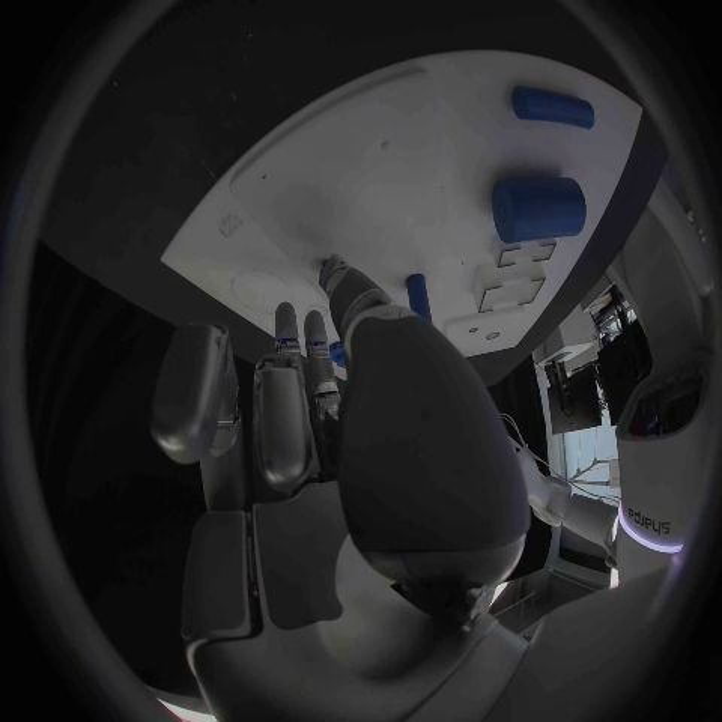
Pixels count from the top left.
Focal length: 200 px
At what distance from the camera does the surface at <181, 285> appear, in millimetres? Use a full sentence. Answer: From where the picture was taken, the surface at <181, 285> is about 153 millimetres away.
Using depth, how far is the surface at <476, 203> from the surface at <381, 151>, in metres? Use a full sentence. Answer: In the real scene, the surface at <476, 203> and the surface at <381, 151> are separated by 0.078 metres, point to point.
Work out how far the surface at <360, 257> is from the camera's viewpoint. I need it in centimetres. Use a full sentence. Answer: The estimated depth of the surface at <360, 257> from the camera is 13.8 centimetres.
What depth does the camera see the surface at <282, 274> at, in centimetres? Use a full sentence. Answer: Seen from the camera, the surface at <282, 274> lies at a depth of 16.6 centimetres.
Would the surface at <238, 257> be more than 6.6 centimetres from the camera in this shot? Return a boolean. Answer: true
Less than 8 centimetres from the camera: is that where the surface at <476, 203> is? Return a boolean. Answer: false
